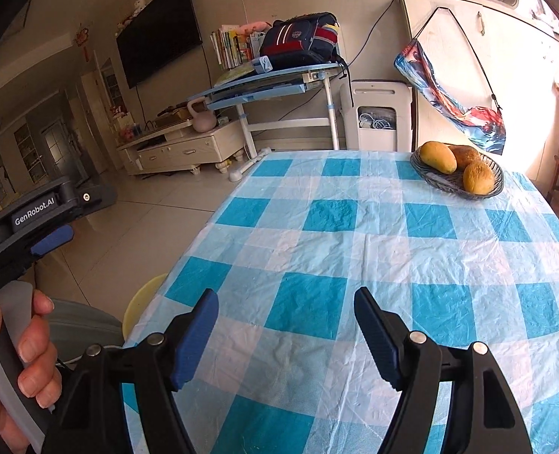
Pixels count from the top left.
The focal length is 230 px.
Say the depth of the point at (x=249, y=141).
about 1465 mm
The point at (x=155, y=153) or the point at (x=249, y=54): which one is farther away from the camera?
the point at (x=155, y=153)
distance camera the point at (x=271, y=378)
about 131 mm
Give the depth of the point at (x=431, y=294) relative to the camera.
about 148 mm
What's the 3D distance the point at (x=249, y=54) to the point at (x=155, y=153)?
about 1160 mm
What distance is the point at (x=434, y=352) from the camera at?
about 58 mm
